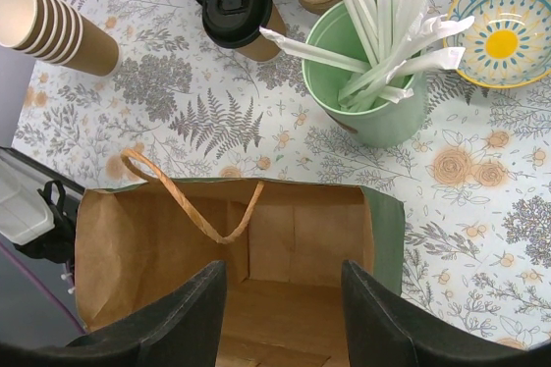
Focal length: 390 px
If the cup and the lid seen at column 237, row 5 swapped places, on which side of the cup would the lid then be in the image, right or left? Answer: Right
If the photo is rotated 180 degrees, on which side of the cup does the lid appear, right or left? Answer: Right
If someone accidentally deleted half the image and the part of the small patterned bowl seen at column 528, row 25 survived, which half went, right or left? Answer: Left
